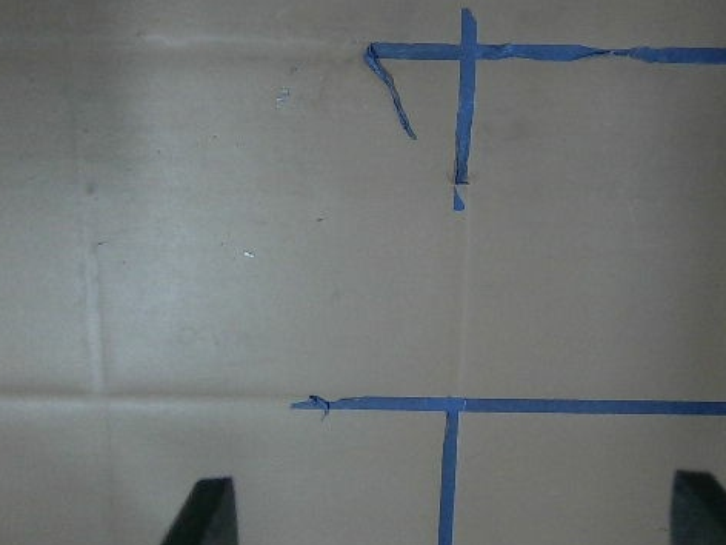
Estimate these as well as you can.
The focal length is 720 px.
Q: Report the depth value at pixel (640, 404). Roughly is fine. Say it as you would aloud.
A: Fifty centimetres.
Q: Report the depth value at pixel (508, 337). Roughly is fine. Say it as you would aloud.
A: Forty-nine centimetres.
Q: Report the depth value at pixel (639, 362). Roughly is fine. Say it as you would aloud.
A: Forty-nine centimetres.
Q: Report the depth value at pixel (543, 350). Roughly is fine. Say it as you would aloud.
A: Fifty centimetres.
Q: Report the depth value at pixel (528, 205). Roughly is fine. Say it as you would aloud.
A: Forty-seven centimetres.
Q: Report the depth value at pixel (217, 408). Roughly is fine. Say it as you would aloud.
A: Fifty-two centimetres.
